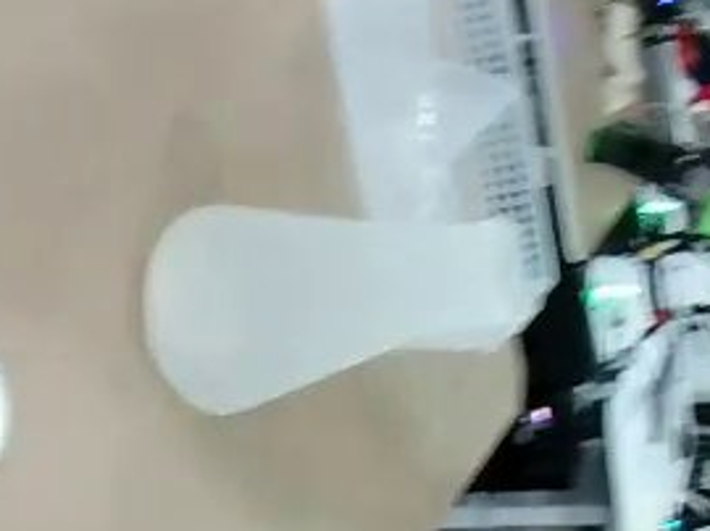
The distance from the camera to the surface at 101,471 is 39.9 cm.
Seen from the camera, the surface at 27,437 lies at a depth of 36.3 cm.
In this image, the depth of the surface at 156,466 is roughly 43.4 cm.
A straight line from the surface at 351,264 to the surface at 156,466 would be 13.3 cm long.
From where the picture was taken, the surface at 548,143 is about 173.1 cm away.
A straight line from the surface at 27,437 to the surface at 261,319 would be 11.8 cm long.
The camera is separated from the surface at 351,264 by 41.2 cm.
The surface at 348,356 sits 43.0 cm from the camera.
